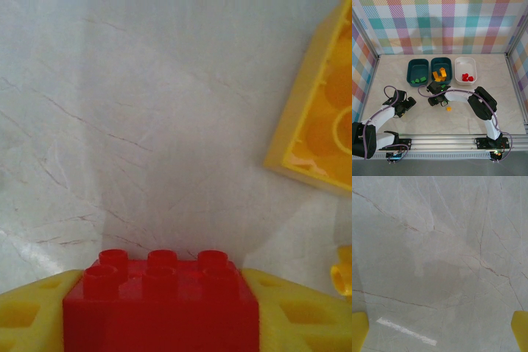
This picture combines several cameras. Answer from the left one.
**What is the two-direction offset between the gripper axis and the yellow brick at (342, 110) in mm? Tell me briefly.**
Slide 47mm right and 55mm up.

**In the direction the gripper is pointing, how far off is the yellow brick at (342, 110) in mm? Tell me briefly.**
7mm or so.

